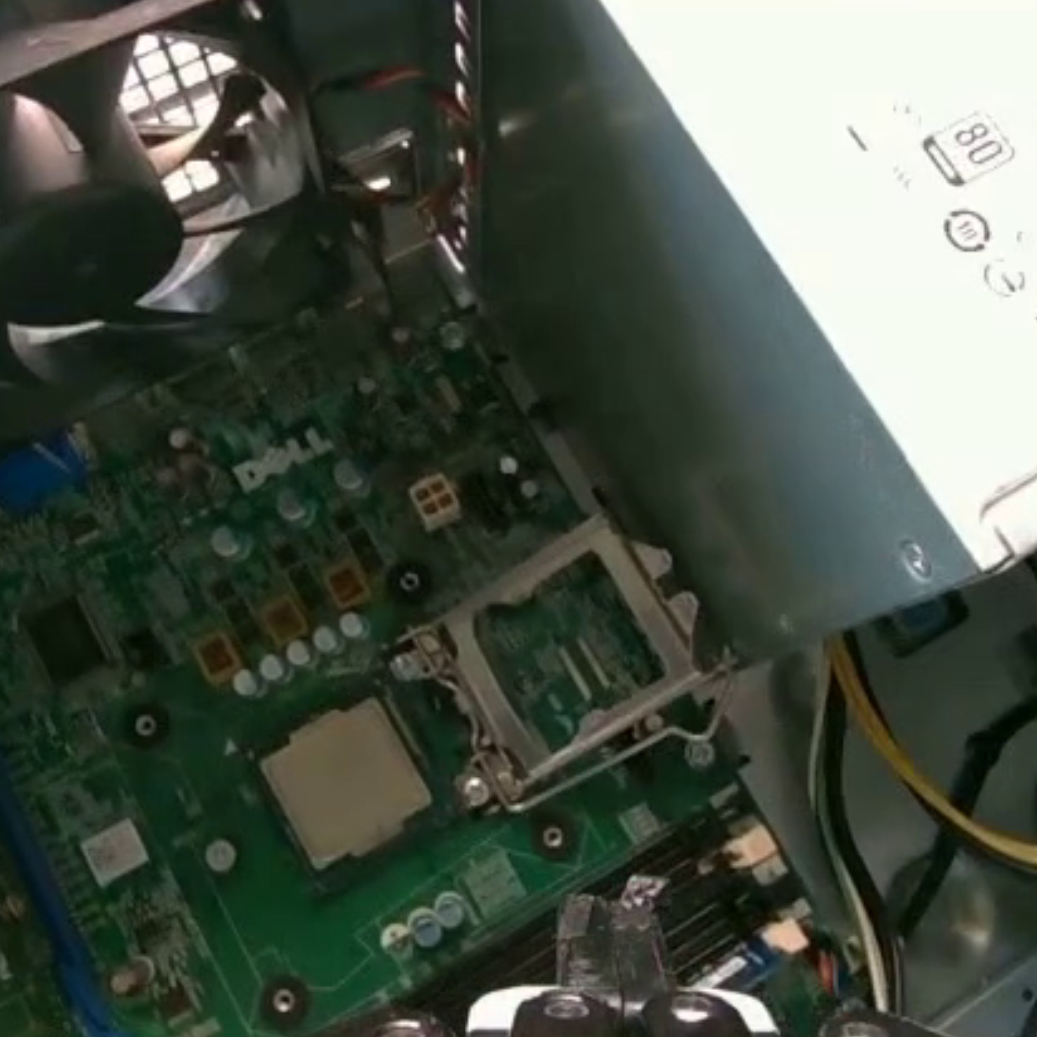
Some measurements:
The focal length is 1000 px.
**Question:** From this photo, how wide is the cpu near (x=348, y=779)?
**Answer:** 33 millimetres

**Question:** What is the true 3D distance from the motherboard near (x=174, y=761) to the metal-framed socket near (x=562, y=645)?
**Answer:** 102 millimetres

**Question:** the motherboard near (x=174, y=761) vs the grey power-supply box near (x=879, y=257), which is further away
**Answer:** the motherboard

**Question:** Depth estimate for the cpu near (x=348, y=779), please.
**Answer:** 244 millimetres

